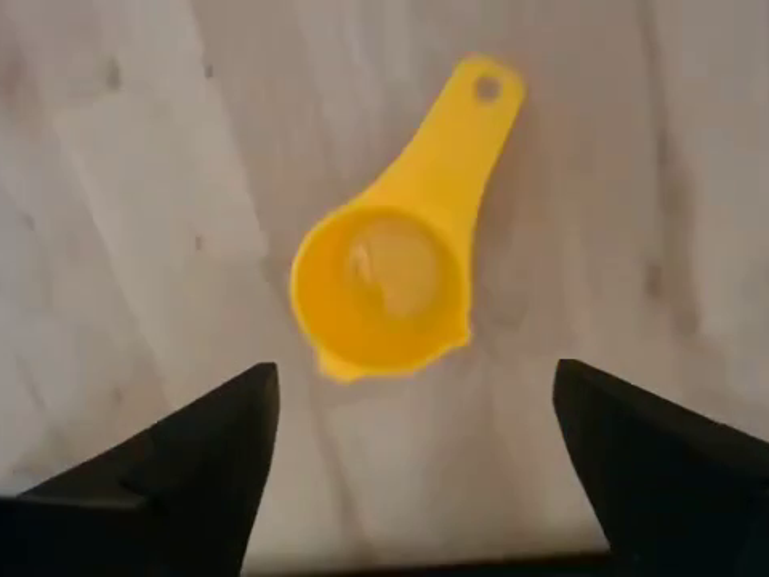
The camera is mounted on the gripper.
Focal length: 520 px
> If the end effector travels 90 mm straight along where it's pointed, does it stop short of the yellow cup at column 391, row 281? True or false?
true
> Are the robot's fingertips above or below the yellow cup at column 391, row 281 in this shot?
below
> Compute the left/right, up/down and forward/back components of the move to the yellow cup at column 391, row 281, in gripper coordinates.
5 mm to the left, 25 mm down and 144 mm forward
